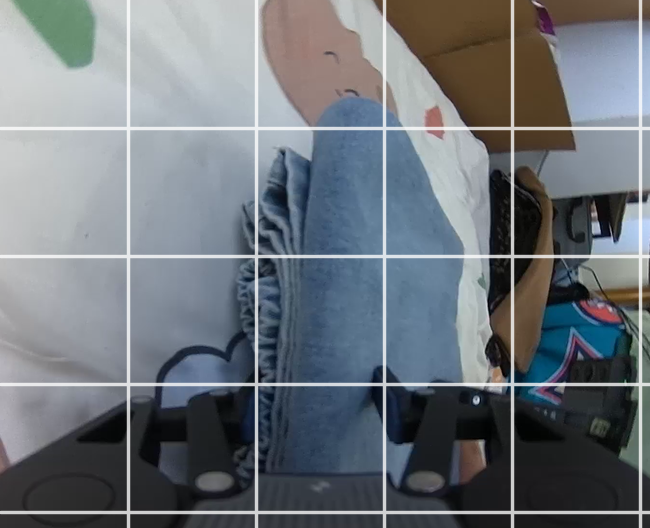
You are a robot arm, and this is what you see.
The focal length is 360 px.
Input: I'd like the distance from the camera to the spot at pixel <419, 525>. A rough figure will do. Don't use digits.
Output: forty-five millimetres
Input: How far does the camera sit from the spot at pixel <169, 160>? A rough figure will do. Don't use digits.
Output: one hundred thirty-two millimetres
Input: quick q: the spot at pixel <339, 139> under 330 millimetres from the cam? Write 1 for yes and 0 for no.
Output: 1
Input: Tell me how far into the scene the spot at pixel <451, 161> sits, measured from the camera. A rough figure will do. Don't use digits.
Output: four hundred eighty millimetres
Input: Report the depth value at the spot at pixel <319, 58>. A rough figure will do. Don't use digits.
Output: two hundred thirty-nine millimetres
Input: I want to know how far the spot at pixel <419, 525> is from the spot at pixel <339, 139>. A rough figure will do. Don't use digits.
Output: one hundred twenty-six millimetres
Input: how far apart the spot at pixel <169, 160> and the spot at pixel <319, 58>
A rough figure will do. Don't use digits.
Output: one hundred sixty-seven millimetres
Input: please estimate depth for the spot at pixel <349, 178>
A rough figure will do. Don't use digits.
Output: one hundred thirty-five millimetres
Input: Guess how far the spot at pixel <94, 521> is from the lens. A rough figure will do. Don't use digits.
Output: thirty-nine millimetres
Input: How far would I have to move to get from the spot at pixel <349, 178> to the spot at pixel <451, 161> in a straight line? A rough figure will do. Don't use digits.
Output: four hundred three millimetres
